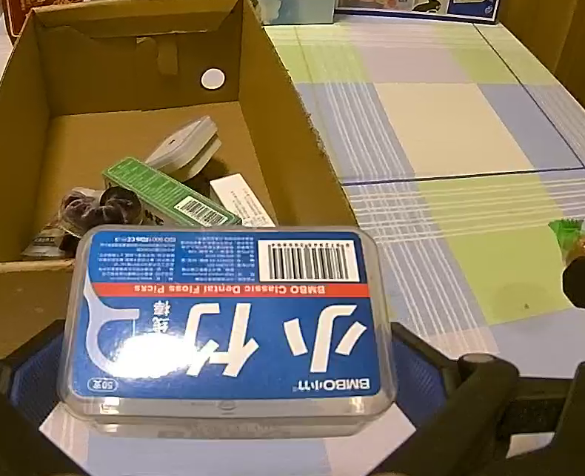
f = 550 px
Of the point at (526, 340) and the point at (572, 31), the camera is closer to the point at (526, 340).
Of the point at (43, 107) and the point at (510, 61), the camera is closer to the point at (43, 107).
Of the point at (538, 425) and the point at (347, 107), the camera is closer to the point at (538, 425).
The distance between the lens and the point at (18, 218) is 38.5 centimetres.
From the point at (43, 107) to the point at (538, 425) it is 53.2 centimetres.
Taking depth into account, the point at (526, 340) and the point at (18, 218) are 40.5 centimetres apart.
